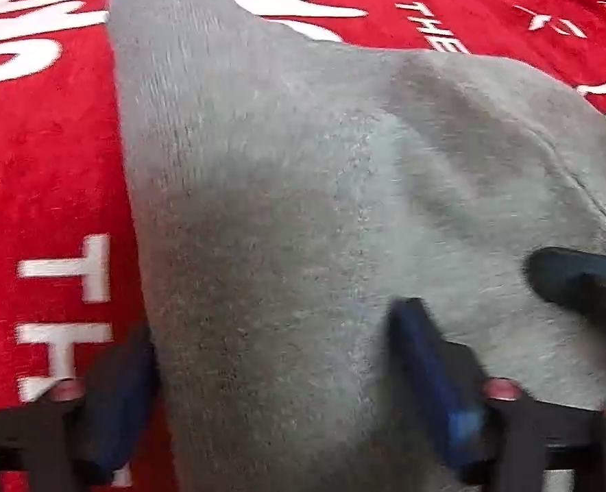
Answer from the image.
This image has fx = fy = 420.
Estimate the distance from the camera to the spot at (195,358). No need to be exact. Tell me briefly.
Answer:
Approximately 108 mm.
depth from camera for the spot at (604,27)
No need to be exact. Tell me briefly.
Answer:
About 483 mm from the camera.
Can you estimate how far the spot at (195,358) is from the spot at (513,132)? No need to be exact. Tell me briefly.
Answer:
Around 139 mm, point to point.
Please tell me whether the spot at (500,418) or the spot at (518,157) is farther from the camera. Answer in a sentence.
Answer:
It would be the spot at (518,157).
Depth ordering question: the spot at (365,404) in front of the spot at (495,197) relative to the camera?
Answer:
Yes
What's the z-distance of the spot at (513,132) from the camera? No need to be exact. Answer in a sentence.
Answer:
That's 148 mm.
How far is the spot at (365,404) located from the spot at (500,418)? No need to be exact. Answer in a sentence.
Answer:
I get 40 mm.
